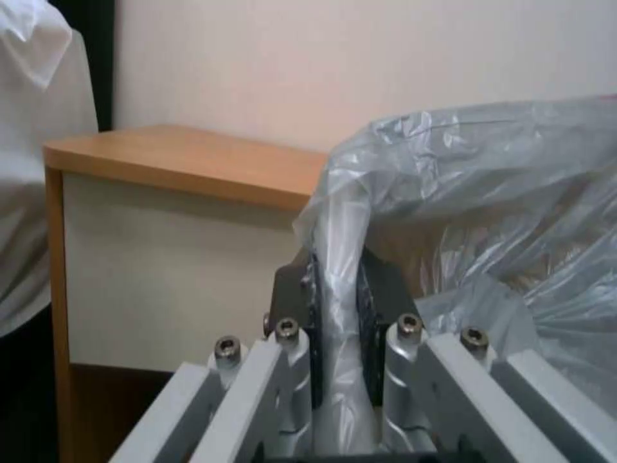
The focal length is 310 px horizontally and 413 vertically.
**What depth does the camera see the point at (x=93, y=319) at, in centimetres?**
~32.5 centimetres

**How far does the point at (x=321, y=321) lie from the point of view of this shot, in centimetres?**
~11.5 centimetres

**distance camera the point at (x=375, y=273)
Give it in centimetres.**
~12.1 centimetres

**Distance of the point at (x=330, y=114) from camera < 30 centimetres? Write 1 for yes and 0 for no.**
0

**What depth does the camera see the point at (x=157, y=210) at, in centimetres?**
~30.7 centimetres

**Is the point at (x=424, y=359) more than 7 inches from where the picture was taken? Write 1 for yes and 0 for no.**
0

